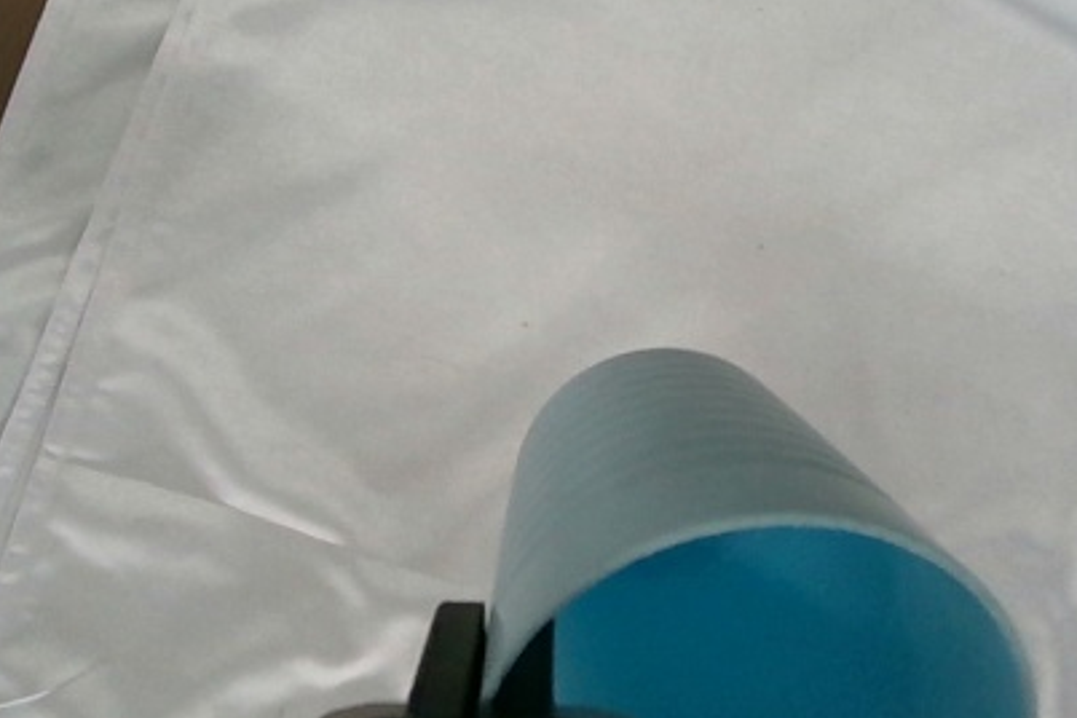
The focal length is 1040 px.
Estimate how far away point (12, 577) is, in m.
0.433
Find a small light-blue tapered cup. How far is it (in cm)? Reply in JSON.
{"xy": [738, 590], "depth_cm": 22.0}
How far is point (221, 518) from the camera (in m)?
0.436
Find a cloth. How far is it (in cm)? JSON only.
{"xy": [523, 22], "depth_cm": 39.3}
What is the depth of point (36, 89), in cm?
38.1
